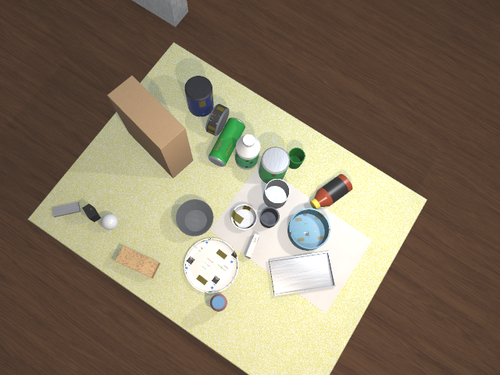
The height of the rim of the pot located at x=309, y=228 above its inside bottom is 1.8 inches.
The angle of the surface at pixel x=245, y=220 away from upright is 90°.
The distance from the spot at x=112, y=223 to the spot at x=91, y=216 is 2.1 inches.
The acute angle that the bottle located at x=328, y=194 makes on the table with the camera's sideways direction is 36°.
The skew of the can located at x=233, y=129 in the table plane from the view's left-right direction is 64°.
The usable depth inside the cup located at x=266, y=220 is 1.6 inches.
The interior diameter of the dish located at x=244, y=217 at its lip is 2.5 inches.
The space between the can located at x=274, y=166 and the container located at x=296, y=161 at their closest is 0.4 inches.
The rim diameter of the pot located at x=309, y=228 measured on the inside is 4.0 inches.
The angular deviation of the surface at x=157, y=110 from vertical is 90°.
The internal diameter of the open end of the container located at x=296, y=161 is 1.6 inches.
